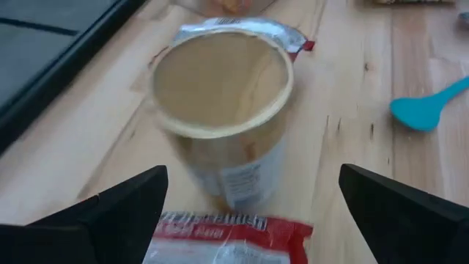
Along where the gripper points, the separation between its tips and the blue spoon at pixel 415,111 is 10 centimeters.
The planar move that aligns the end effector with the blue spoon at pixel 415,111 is 14 centimeters to the right and 1 centimeter up.
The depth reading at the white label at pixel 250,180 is 11 centimeters.
